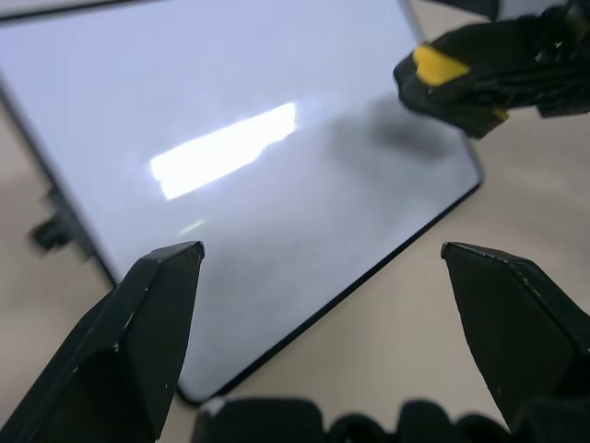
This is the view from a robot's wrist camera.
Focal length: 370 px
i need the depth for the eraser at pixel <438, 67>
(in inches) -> 7.8 in
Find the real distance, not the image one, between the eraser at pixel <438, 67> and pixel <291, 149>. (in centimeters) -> 9.5 cm
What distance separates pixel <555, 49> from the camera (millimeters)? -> 197 mm
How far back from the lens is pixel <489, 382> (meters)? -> 0.080 m
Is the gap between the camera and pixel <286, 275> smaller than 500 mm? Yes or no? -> yes
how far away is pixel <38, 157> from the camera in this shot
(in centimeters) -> 16.2 cm
